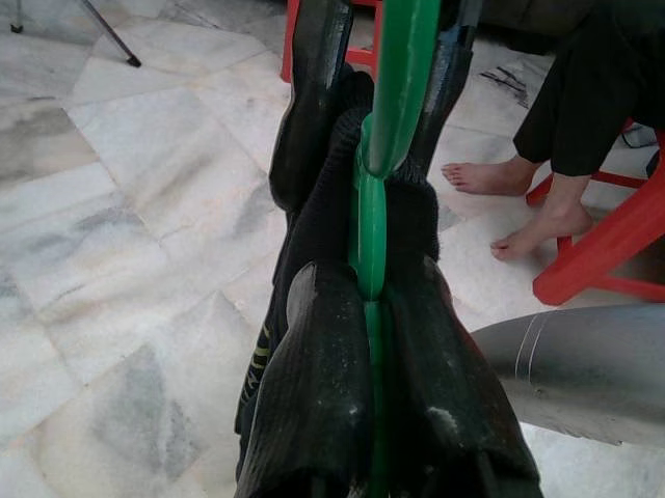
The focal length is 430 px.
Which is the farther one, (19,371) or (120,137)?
(120,137)

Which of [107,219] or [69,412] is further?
[107,219]

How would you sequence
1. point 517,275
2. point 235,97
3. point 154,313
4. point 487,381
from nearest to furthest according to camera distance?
point 487,381 < point 154,313 < point 517,275 < point 235,97

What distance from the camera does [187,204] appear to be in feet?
3.29

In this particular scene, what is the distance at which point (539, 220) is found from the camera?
37.19 inches

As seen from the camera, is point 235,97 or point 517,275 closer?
point 517,275

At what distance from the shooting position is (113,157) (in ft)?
3.40

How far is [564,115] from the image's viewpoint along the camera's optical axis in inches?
33.12

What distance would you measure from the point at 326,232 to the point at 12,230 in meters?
1.07

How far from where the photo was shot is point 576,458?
85.0 cm

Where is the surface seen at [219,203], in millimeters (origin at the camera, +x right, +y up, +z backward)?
(-284, 116, -1018)

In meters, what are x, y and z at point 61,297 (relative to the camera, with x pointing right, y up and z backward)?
(-0.565, -0.094, -0.852)

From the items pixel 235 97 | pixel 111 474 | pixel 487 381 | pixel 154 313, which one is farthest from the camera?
pixel 235 97

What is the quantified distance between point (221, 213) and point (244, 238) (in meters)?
0.09

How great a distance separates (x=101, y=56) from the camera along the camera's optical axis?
120.2 centimetres

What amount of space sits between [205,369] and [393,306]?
0.83m

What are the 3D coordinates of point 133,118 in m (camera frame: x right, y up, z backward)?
(-0.542, 0.356, -1.107)

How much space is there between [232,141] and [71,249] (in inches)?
18.49

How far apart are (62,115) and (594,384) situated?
1.27 metres

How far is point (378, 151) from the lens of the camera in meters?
0.07

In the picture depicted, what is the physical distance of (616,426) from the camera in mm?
282

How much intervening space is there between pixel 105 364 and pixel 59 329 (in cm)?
12.3

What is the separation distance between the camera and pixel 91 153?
1.03 m
